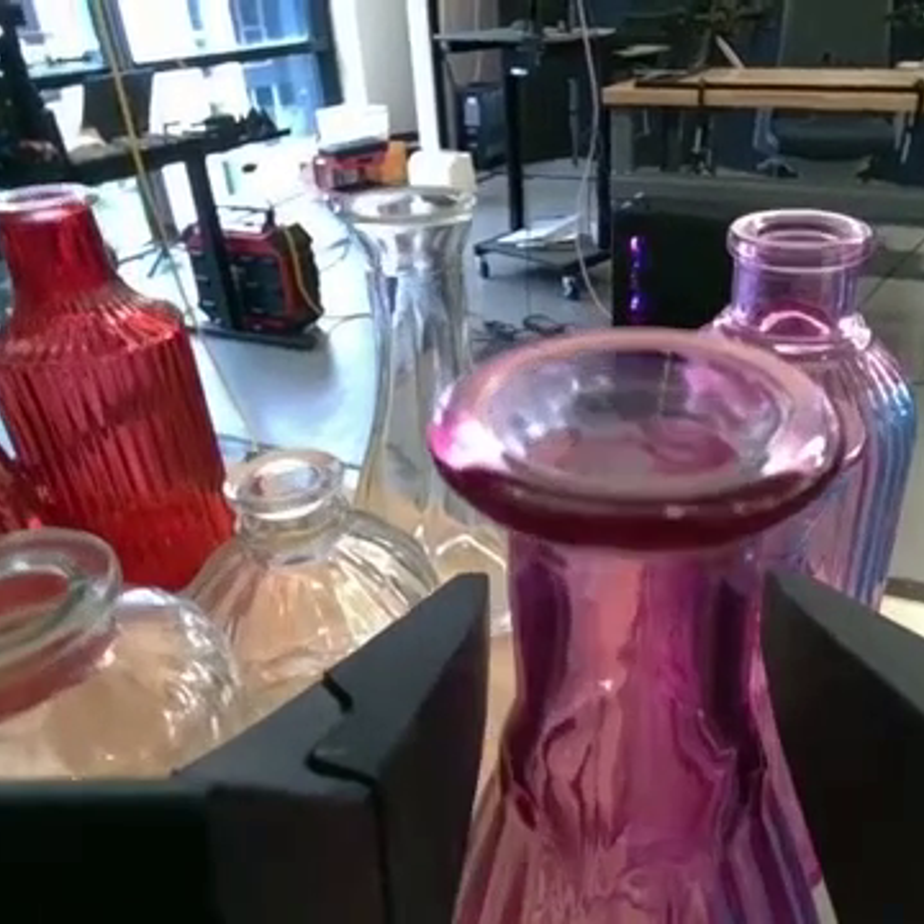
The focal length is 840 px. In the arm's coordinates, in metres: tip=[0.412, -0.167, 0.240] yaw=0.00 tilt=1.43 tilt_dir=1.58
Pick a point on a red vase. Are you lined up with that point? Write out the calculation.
Red vase: pixel (85, 355)
Going straight down, the gripper lands at: (632, 604)
Offset right in the image ≈ -0.147 m
Offset up in the image ≈ 0.138 m
Image right, in the arm's axes = (cos(yaw), sin(yaw)) = (cos(0.00), sin(0.00)) = (1.000, 0.000)
Image up, in the arm's axes = (-sin(yaw), cos(yaw)) = (0.000, 1.000)
Move = offset right × image right + offset up × image up = -0.147 × (1.000, 0.000) + 0.138 × (0.000, 1.000) = (-0.147, 0.138) m
Goal = tip + move = (0.412, -0.167) + (-0.147, 0.138) = (0.265, -0.029) m
Distance to move = √((-0.147)² + 0.138²) = 0.202 m
Lined up (within 0.02 m)? 0.202 ≥ 0.02, so no
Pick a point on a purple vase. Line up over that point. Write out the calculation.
Purple vase: pixel (640, 445)
Going straight down, the gripper lands at: (632, 604)
Offset right in the image ≈ 0.000 m
Offset up in the image ≈ -0.010 m (measured parallel to the ground, though from here the point appears above the landing spot)
Image right, in the arm's axes = (cos(yaw), sin(yaw)) = (cos(0.00), sin(0.00)) = (1.000, 0.000)
Image up, in the arm's axes = (-sin(yaw), cos(yaw)) = (0.000, 1.000)
Move = offset right × image right + offset up × image up = 0.000 × (1.000, 0.000) + (-0.010) × (0.000, 1.000) = (0.000, -0.010) m
Goal = tip + move = (0.412, -0.167) + (0.000, -0.010) = (0.412, -0.177) m
Distance to move = √(0.000² + (-0.010)²) = 0.010 m
Lined up to begin with (within 0.02 m)? 0.010 < 0.02, so yes
